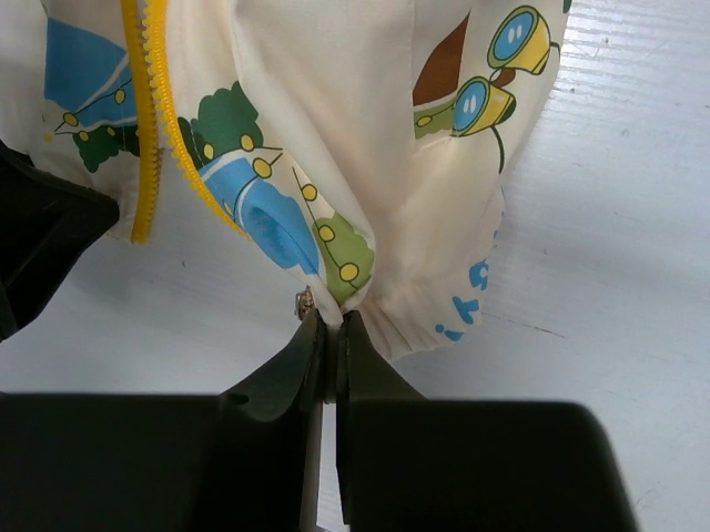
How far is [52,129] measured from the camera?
19.2 centimetres

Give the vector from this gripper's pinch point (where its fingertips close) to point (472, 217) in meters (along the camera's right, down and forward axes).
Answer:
(0.047, -0.036, 0.003)

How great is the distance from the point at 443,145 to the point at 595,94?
56 millimetres

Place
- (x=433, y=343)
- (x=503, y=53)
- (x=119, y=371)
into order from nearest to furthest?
(x=503, y=53)
(x=433, y=343)
(x=119, y=371)

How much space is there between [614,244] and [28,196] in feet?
0.71

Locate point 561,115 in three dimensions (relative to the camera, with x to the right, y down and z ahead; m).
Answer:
(0.074, -0.056, 0.154)

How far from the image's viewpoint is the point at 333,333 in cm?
12.5

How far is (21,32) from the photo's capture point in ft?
0.62

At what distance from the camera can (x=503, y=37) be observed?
0.445 feet

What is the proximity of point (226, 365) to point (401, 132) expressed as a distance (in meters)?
0.15

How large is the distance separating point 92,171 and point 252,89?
12.0cm

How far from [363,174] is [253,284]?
0.09 m

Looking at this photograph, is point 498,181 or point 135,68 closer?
point 498,181

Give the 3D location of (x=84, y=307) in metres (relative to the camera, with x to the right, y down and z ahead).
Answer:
(-0.154, 0.020, 0.244)

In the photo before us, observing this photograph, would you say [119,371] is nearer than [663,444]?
No

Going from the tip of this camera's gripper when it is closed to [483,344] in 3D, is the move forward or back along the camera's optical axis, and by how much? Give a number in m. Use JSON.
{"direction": "forward", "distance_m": 0.038}

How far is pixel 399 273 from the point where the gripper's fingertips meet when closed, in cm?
2.8

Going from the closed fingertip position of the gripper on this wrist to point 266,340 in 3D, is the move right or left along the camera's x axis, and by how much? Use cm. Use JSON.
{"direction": "left", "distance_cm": 3.8}

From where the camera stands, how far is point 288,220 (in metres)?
0.12

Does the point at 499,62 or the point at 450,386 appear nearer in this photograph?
the point at 499,62

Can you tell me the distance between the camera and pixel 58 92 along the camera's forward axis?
0.18m

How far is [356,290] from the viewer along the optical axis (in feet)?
0.44

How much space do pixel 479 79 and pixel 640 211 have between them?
0.252 ft

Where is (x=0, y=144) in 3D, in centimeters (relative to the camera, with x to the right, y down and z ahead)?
(-11.1, -4.0, 13.4)

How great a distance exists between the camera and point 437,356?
0.20 meters

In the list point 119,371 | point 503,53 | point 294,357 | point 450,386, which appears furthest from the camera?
point 119,371

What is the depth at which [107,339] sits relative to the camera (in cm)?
24.7
